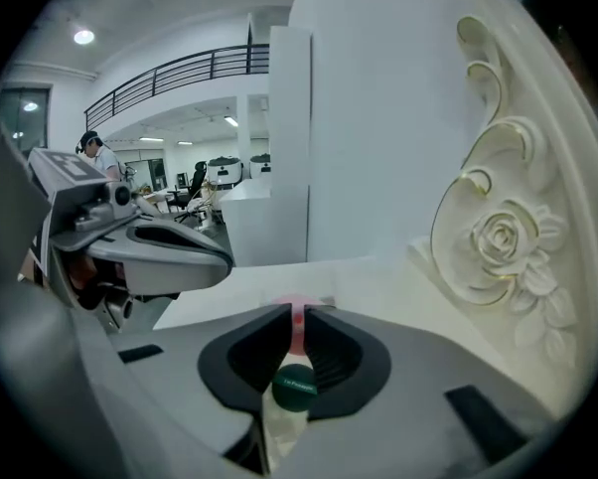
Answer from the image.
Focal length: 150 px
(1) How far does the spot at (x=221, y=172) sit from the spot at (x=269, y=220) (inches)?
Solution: 65.0 inches
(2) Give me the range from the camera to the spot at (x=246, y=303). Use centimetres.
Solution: 24.5 centimetres
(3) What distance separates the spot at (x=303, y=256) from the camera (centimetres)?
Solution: 125.8 centimetres
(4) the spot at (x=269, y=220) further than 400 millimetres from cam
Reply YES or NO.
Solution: YES
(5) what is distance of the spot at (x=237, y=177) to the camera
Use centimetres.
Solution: 223.1 centimetres
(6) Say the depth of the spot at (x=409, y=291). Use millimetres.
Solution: 162 millimetres
